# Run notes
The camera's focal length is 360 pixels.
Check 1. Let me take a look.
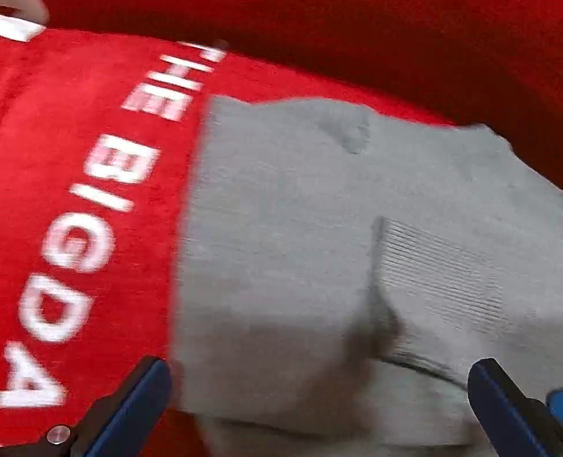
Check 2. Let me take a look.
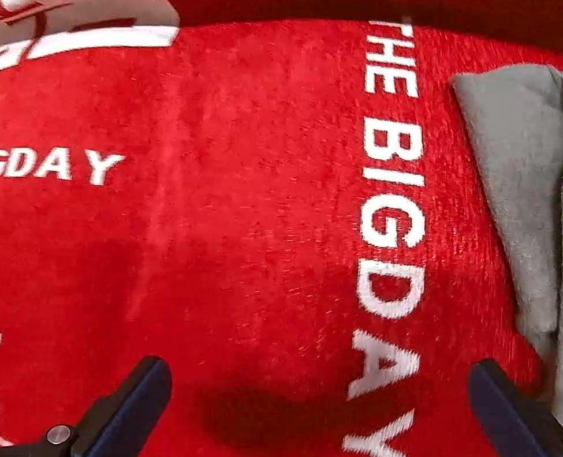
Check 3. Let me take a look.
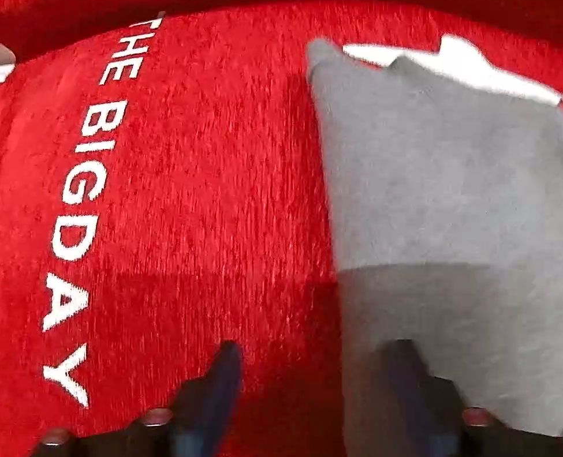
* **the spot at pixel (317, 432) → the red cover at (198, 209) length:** 5 in
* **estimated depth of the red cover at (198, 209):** 8 in
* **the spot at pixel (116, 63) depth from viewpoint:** 10 in
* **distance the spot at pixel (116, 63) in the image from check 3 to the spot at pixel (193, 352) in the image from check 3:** 9 in
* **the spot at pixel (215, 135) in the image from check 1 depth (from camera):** 7 in
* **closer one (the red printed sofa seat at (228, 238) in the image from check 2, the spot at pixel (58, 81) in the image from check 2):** The red printed sofa seat at (228, 238) in the image from check 2
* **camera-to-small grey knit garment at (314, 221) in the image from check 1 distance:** 7 in
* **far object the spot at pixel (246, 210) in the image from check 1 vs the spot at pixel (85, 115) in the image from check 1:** The spot at pixel (85, 115) in the image from check 1
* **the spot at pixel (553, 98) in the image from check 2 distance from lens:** 7 in
